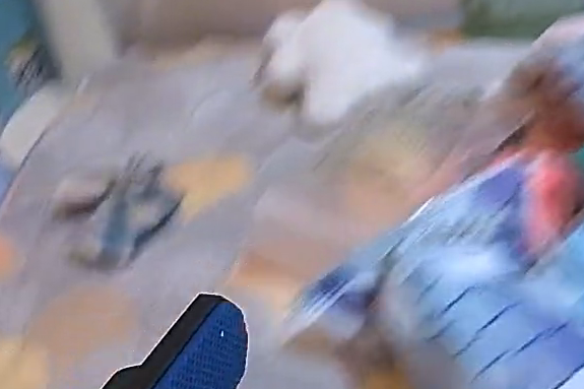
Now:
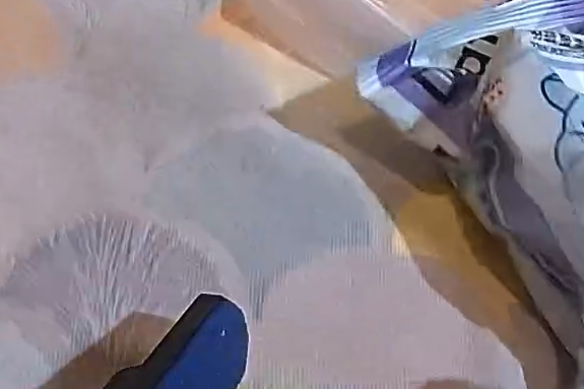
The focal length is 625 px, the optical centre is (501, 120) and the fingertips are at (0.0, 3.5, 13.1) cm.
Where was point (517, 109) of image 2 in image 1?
[390, 309]
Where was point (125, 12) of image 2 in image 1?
[174, 286]
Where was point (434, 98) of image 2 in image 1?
[360, 310]
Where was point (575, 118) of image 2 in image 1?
[428, 305]
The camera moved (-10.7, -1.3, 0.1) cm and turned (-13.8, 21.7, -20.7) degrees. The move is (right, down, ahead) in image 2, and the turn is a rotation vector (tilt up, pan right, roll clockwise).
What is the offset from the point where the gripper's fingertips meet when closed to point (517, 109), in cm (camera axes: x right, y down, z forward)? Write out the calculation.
Same point in image 1: (390, 309)
Lens distortion: small
Corrected for the turn = (390, 309) rotated by (13.8, -21.7, 20.7) degrees = (84, 69)
Parallax in x = 84 − 517 = -433 px
Pixels from centre = 84 − 501 = -417 px
Depth = (focal length × move right − pixels from centre × move ahead) ÷ parallax = (625 × (-10.7) − (-417) × 0.1) ÷ (-433) = (-6687.5 − (-41.7)) ÷ (-433) = -6645.8 ÷ (-433) = 15.3 cm
Right of the camera = (x − centre x) × depth ÷ focal length = (517 − 501) × 15.3 ÷ 625 = 0.4 cm
Down from the camera = (y − centre y) × depth ÷ focal length = (109 − 120) × 15.3 ÷ 625 = -0.3 cm
From the fingertips = (right, down, depth) − fingertips = (0.4, -0.3, 15.3) − (0.0, 3.5, 13.1) = (0.4, -3.8, 2.2) cm
Would the fingertips close on that exact spot? no
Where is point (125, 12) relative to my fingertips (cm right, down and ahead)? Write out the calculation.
Same point in image 1: (174, 286)
Lens distortion: too large to triangulate
Depth by eye ≈ 16.8 cm
Right of the camera ≈ -11.8 cm
Down from the camera ≈ -3.4 cm
From the fingertips = (right, down, depth) − fingertips = (-11.8, -3.4, 16.8) − (0.0, 3.5, 13.1) = (-11.8, -6.9, 3.7) cm
Would the fingertips close on that exact spot? no
